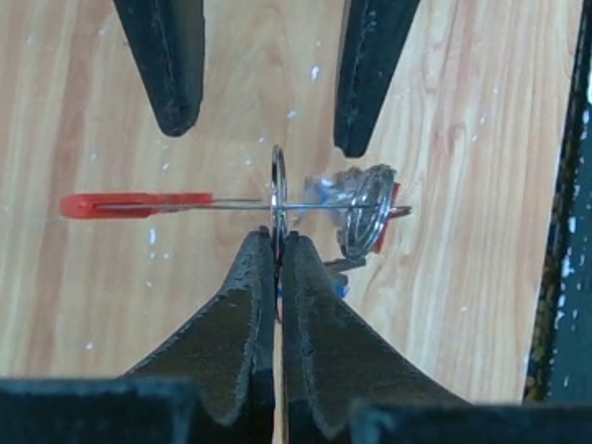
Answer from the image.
<question>I want to know how far pixel column 479, row 367 is from the camera. Answer in a sentence.</question>
<answer>Looking through the camera, pixel column 479, row 367 is about 391 millimeters away.</answer>
<question>Distance of pixel column 205, row 236 from the lens? Answer in a sentence.</question>
<answer>Pixel column 205, row 236 lies at roughly 390 millimeters from the camera.</answer>
<question>Ranking pixel column 169, row 86 and pixel column 412, row 105 by distance from the camera, which comes out farther? Answer in a sentence.</question>
<answer>Comparing pixel column 169, row 86 with pixel column 412, row 105, the object at greater depth is pixel column 412, row 105.</answer>
<question>Depth reading at pixel column 587, row 61? Answer in a sentence.</question>
<answer>From the viewpoint of this photo, pixel column 587, row 61 is 384 millimeters away.</answer>
<question>At what distance from the camera does pixel column 540, row 71 appear? Answer in a sentence.</question>
<answer>The scene depth at pixel column 540, row 71 is 380 millimeters.</answer>
